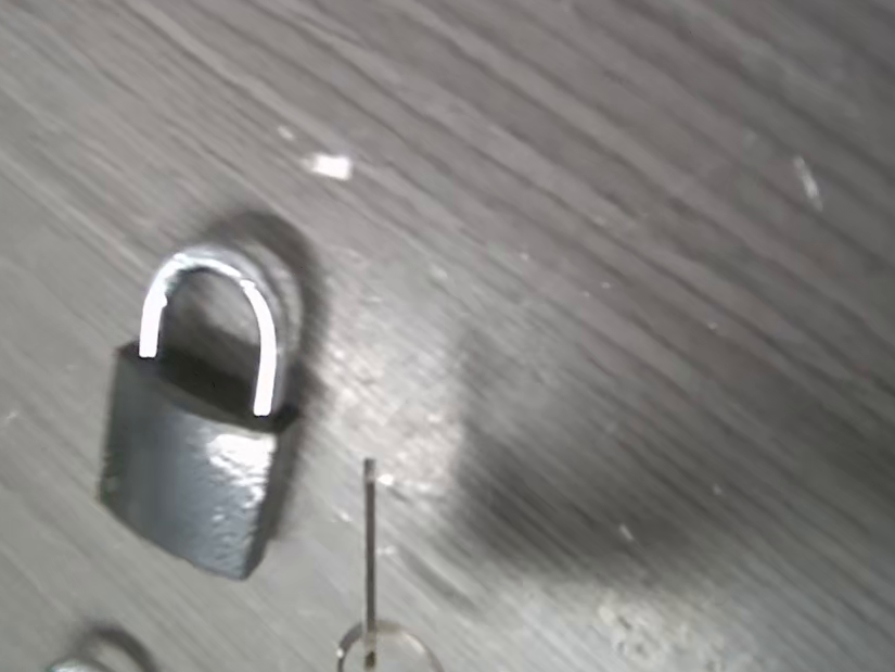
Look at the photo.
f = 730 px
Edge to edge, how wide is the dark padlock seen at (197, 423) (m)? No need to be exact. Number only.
0.03
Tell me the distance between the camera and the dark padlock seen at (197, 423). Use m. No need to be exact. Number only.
0.11
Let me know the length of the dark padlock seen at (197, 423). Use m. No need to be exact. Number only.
0.05
